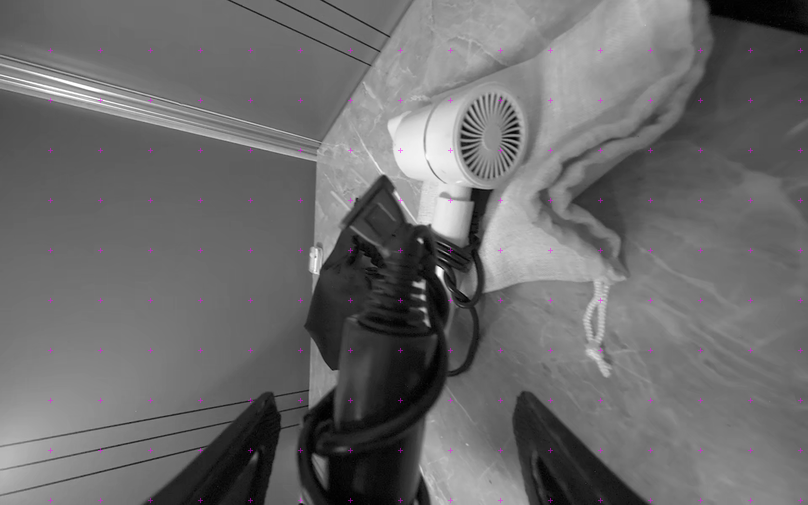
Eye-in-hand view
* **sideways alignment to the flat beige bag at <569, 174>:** 3.3 inches right
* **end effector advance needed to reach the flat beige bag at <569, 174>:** 3.1 inches
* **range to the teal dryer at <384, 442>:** 3.4 inches
